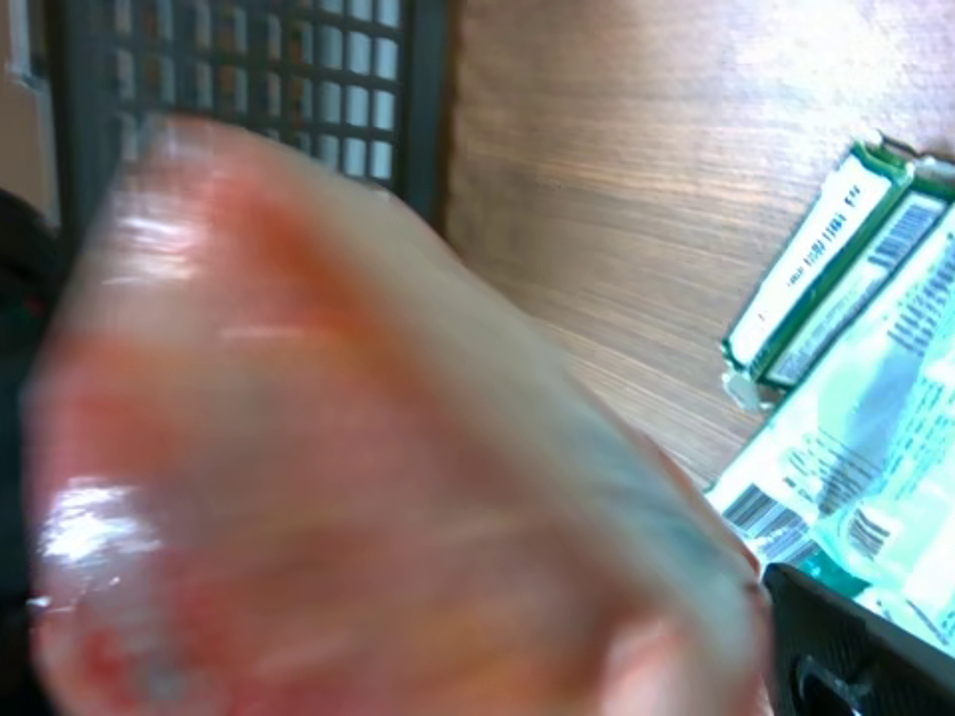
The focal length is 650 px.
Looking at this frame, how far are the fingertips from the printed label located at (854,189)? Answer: 204 millimeters
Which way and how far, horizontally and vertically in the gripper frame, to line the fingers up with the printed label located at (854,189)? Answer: right: 133 millimeters / up: 32 millimeters
